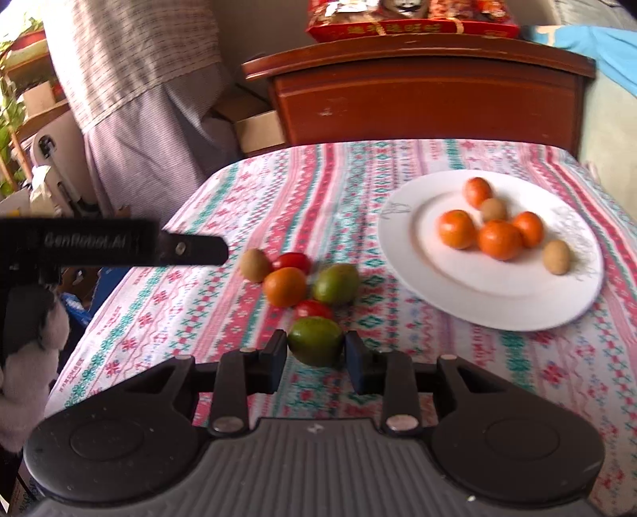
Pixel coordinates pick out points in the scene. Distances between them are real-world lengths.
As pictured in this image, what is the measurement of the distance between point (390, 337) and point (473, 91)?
0.329 m

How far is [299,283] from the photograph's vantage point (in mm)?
204

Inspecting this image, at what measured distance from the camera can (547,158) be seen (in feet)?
0.956

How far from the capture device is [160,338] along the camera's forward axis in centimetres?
21.4

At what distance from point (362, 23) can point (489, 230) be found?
1.556 ft

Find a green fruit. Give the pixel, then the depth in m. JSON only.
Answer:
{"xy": [317, 345], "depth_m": 0.136}

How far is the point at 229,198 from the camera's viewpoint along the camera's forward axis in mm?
381

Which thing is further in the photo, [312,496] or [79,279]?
[79,279]

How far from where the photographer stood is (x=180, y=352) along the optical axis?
0.656ft

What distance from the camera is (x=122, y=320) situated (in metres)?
0.240

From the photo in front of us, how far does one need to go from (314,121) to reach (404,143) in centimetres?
12.7

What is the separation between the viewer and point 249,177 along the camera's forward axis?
0.408m

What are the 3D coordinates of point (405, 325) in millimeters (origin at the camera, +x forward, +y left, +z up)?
(179, -57, -36)

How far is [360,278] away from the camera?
204 mm

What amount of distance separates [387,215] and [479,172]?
132mm

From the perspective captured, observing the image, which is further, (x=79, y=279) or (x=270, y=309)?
(x=79, y=279)

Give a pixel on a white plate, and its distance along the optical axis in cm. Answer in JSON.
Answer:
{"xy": [430, 278], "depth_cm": 19.0}

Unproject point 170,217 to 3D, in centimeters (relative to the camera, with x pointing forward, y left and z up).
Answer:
(58.3, 31.2, 10.9)

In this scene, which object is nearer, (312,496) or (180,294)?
(312,496)

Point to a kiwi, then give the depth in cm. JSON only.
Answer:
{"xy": [255, 265], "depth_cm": 23.2}
